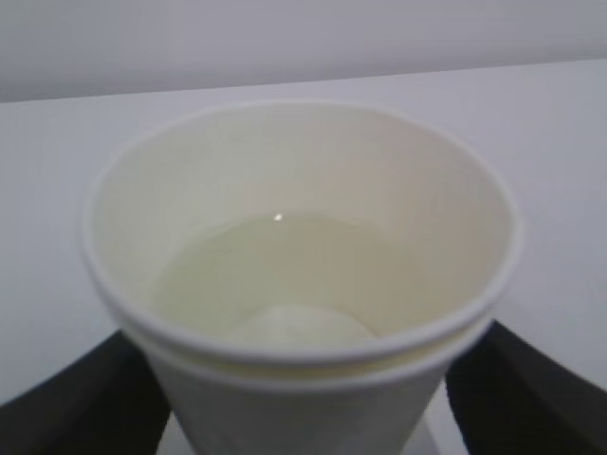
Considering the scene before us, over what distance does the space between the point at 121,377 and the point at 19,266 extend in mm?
136

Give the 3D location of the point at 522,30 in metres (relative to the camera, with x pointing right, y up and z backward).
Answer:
(0.180, 0.150, -0.389)

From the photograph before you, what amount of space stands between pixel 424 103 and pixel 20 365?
27.5 cm

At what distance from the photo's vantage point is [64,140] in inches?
10.69

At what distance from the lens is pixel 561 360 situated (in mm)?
161

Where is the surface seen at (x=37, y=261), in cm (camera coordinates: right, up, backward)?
(-10.9, -2.0, -19.3)

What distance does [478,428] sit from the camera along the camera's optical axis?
0.091 metres

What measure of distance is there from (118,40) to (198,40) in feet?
0.178

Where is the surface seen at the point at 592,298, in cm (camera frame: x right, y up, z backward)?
(11.3, -3.4, -18.4)

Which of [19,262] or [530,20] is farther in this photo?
[530,20]

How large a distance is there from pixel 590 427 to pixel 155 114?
0.288 meters

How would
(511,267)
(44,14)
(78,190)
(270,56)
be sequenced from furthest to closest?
(270,56) > (44,14) > (78,190) > (511,267)

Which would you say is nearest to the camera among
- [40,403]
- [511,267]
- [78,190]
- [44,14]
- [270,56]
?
[40,403]

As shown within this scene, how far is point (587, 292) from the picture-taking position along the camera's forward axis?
187 millimetres

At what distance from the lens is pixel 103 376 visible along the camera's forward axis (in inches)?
3.17

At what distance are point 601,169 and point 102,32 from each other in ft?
1.055

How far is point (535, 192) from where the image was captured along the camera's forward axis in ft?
0.792

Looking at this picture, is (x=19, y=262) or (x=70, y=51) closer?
(x=19, y=262)

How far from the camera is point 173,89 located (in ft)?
1.163

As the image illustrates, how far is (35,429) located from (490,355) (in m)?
0.077

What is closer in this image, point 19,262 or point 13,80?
point 19,262

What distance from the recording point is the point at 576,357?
0.532 feet

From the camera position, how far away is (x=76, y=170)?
0.813 feet
